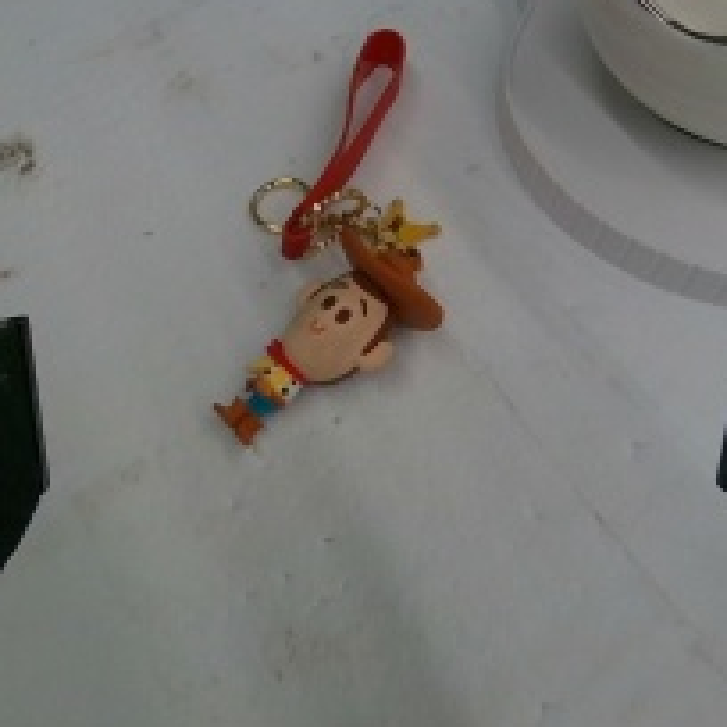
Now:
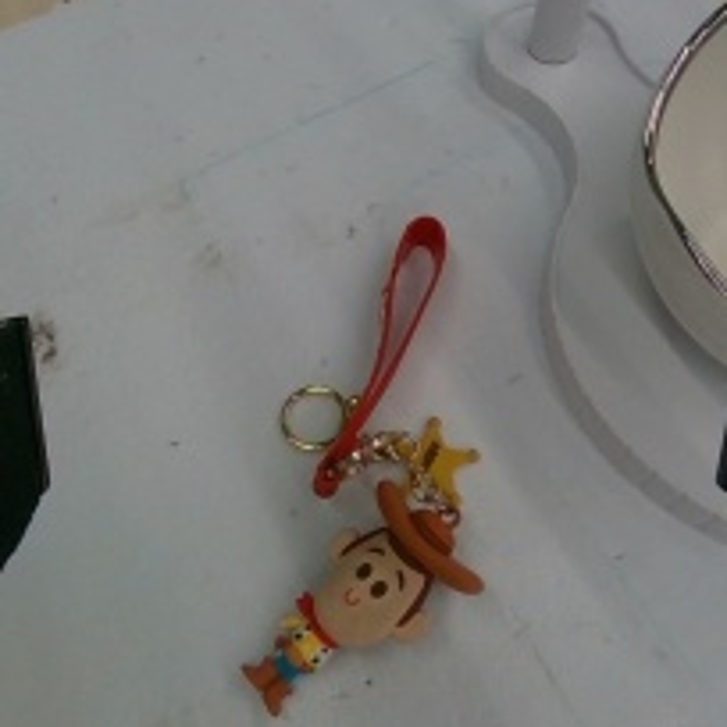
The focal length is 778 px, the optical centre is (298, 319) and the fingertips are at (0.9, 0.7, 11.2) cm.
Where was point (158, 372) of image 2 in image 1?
[133, 176]
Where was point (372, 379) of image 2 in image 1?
[336, 154]
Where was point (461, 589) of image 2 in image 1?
[423, 325]
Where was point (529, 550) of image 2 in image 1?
[488, 304]
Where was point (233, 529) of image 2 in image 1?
[205, 299]
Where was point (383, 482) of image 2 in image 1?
[346, 226]
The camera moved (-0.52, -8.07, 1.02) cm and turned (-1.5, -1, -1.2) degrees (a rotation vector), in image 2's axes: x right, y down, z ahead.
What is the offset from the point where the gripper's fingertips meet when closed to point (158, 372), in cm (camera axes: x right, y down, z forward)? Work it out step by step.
Same point in image 1: (133, 176)
Lens distortion: small
Without the rotation = (133, 176) rotated by (1.5, 1, 1.2) degrees = (150, 152)
Disparity in y = 152 - 372 = -220 px
Pixels from centre = 152 - 319 = -167 px
Depth = (focal length * move down - pixels from centre * move ahead) / disparity = (778 * (-8.07) - (-167) * 1.02) / (-220) = (-6278.46 - (-170.34)) / (-220) = -6108.12 / (-220) = 27.8 cm
Right of the camera = (x - centre x) * depth / focal length = (158 - 298) * 27.8 / 778 = -5.0 cm
Down from the camera = (y - centre y) * depth / focal length = (372 - 319) * 27.8 / 778 = 1.9 cm
Offset = (right, down, depth) - fingertips = (-5.0, 1.9, 27.8) - (0.9, 0.7, 11.2) = (-5.9, 1.2, 16.6) cm
Between the fingers? no
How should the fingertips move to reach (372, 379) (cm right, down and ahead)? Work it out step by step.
Same point in image 1: (336, 154)
Lens distortion: small
Without the rotation = (336, 154) rotated by (1.5, 1, 1.2) degrees = (354, 133)
Disparity in y = 133 - 379 = -246 px
Pixels from centre = 133 - 319 = -186 px
Depth = (focal length * move down - pixels from centre * move ahead) / disparity = (778 * (-8.07) - (-186) * 1.02) / (-246) = (-6278.46 - (-189.72)) / (-246) = -6088.74 / (-246) = 24.8 cm
Right of the camera = (x - centre x) * depth / focal length = (372 - 298) * 24.8 / 778 = 2.4 cm
Down from the camera = (y - centre y) * depth / focal length = (379 - 319) * 24.8 / 778 = 1.9 cm
Offset = (right, down, depth) - fingertips = (2.4, 1.9, 24.8) - (0.9, 0.7, 11.2) = (1.5, 1.2, 13.6) cm
Between the fingers? no
